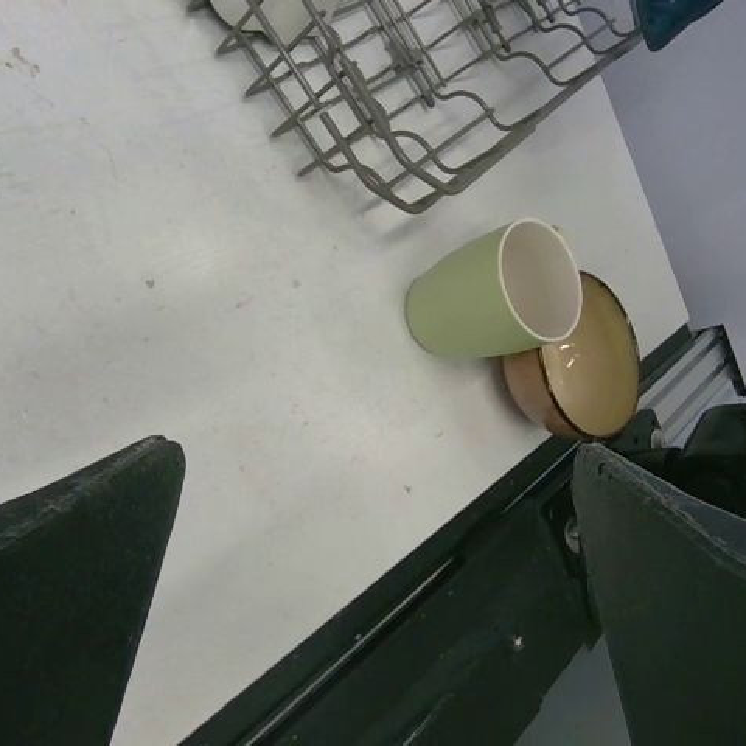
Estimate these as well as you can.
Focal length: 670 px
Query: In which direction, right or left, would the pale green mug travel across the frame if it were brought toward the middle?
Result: left
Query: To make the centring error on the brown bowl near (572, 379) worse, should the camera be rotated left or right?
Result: left
